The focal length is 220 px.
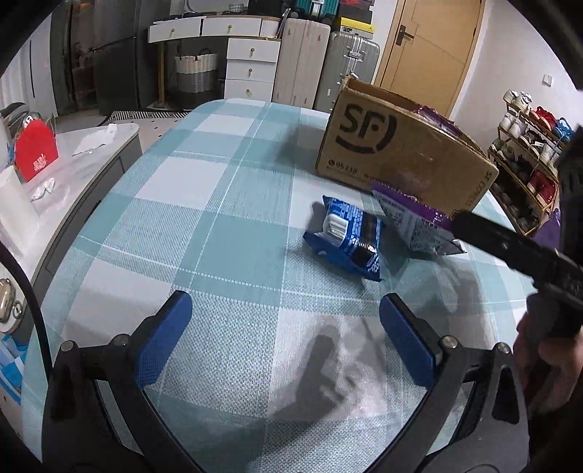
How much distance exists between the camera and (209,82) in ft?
5.251

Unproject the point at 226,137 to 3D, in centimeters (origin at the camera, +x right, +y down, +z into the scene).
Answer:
(-9.8, -14.4, 32.4)

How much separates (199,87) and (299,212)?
1.976m

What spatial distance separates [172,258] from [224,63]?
203.6cm

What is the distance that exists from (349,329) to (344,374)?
0.037 metres

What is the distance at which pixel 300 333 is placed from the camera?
0.492 ft

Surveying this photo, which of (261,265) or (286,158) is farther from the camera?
(286,158)

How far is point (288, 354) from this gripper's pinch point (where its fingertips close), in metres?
0.052

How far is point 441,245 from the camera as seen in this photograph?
0.609ft

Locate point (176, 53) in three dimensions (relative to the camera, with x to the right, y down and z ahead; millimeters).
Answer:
(-979, -1540, 1319)

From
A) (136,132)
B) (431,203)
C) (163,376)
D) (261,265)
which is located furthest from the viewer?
(136,132)

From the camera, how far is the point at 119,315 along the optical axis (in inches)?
4.93

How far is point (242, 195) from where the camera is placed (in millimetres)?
237

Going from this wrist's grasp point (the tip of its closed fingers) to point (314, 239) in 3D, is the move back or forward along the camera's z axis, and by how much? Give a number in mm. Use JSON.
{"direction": "forward", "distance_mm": 55}

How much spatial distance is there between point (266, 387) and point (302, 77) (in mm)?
1950

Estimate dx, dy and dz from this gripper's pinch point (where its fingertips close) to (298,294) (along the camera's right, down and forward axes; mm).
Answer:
(9, 17, 40)

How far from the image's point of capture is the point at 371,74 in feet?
4.729

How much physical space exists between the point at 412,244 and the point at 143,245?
26.3 centimetres

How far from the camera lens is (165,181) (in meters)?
0.233

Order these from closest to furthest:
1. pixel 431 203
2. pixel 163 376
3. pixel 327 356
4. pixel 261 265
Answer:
pixel 163 376, pixel 327 356, pixel 261 265, pixel 431 203

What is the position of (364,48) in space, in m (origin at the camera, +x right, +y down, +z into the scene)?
(0.607, -1.428, 1.269)

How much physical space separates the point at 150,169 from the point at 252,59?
5.685 ft

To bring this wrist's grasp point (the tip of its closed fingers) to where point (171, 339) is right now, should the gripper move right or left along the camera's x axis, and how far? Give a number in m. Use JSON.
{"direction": "left", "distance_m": 0.052}

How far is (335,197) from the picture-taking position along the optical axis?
0.870 ft

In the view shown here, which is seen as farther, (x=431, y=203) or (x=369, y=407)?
(x=431, y=203)

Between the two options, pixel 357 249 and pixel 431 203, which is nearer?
pixel 357 249

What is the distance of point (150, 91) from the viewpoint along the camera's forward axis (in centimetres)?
155.2
